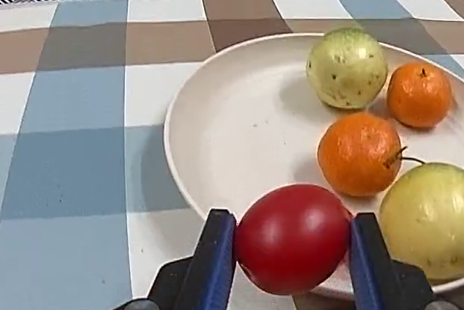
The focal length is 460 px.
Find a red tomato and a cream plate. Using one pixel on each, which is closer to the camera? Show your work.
Red tomato: at (292, 239), depth ≈ 10.7 cm
Cream plate: at (231, 115), depth ≈ 26.2 cm
Depths: 10.7 < 26.2
Closer: red tomato
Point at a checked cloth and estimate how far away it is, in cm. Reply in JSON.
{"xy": [7, 160], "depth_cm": 21.3}
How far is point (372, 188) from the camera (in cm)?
21.0
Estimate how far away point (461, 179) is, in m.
0.175
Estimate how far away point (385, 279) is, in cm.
8.5
